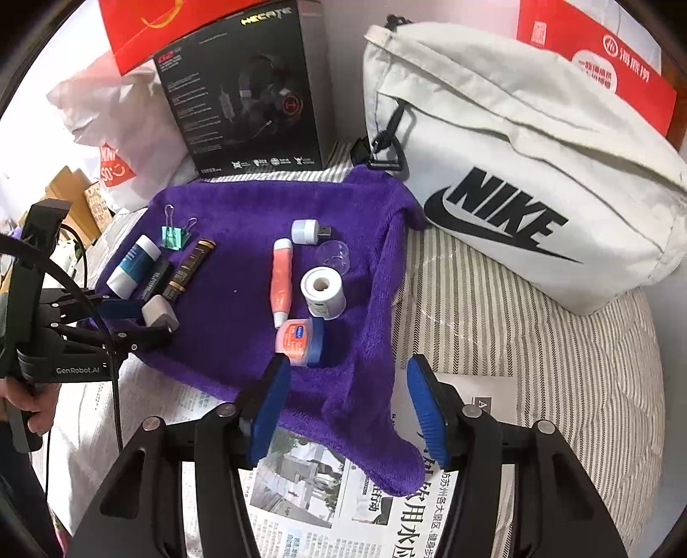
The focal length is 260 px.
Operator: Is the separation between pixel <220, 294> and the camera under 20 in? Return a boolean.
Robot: True
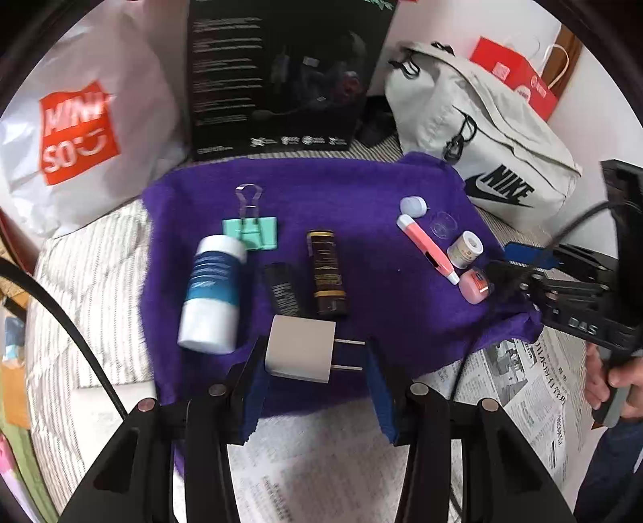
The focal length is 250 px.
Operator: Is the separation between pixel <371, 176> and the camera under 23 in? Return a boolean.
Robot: True
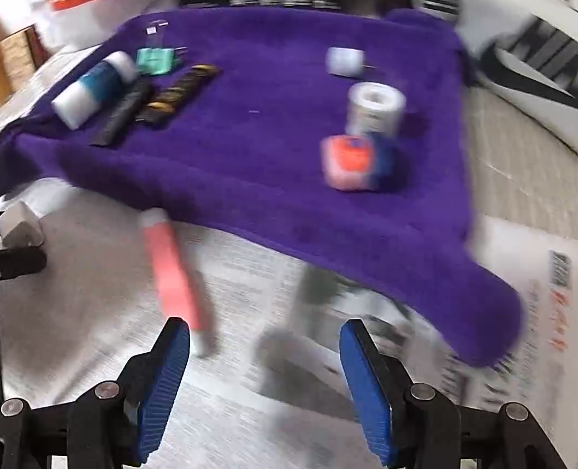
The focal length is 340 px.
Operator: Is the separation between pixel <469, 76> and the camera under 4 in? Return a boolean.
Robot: False
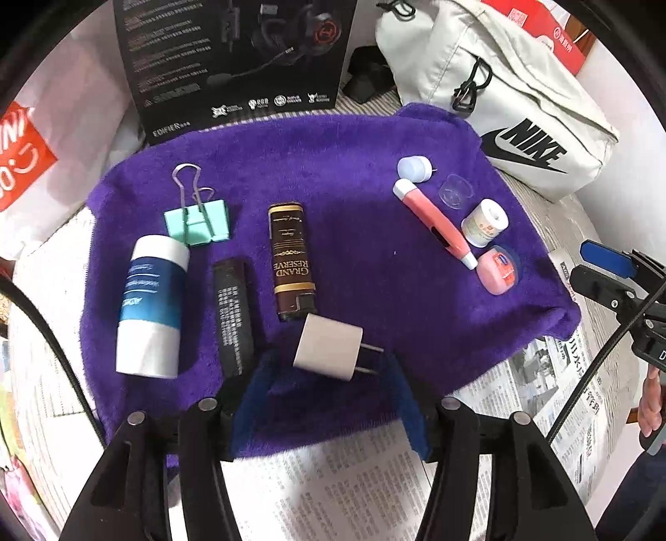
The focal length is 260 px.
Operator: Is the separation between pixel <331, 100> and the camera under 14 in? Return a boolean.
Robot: True
